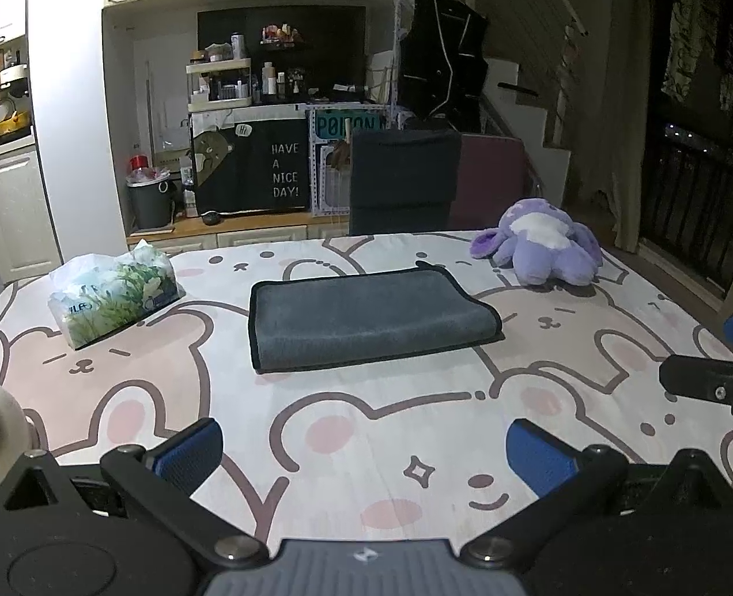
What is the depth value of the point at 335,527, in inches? Close to 11.9 inches.
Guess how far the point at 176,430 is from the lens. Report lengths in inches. I'd say 14.8 inches.
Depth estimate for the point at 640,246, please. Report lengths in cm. Around 273.3 centimetres.
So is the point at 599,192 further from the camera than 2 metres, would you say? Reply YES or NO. YES
